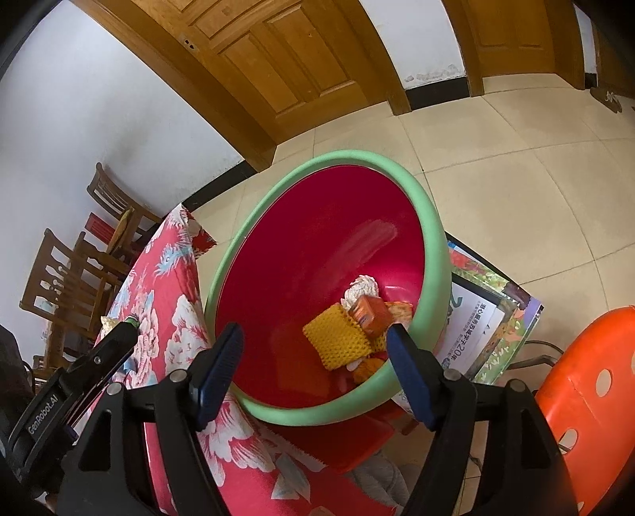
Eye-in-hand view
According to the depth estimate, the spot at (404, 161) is 88.2 centimeters from the camera.
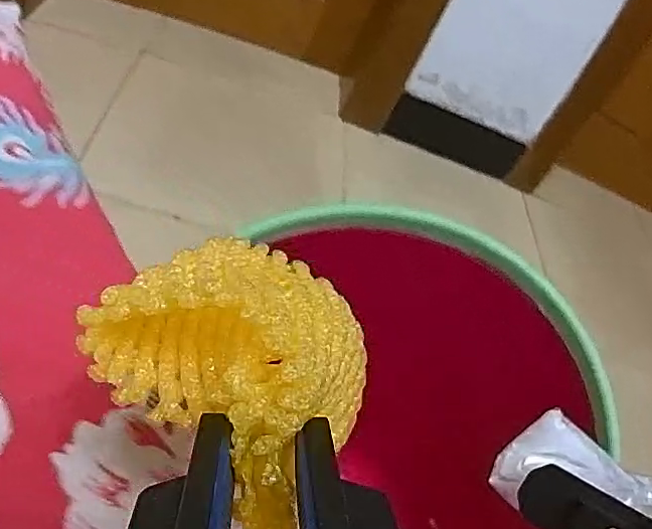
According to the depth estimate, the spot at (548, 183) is 163.1 centimeters from the camera.
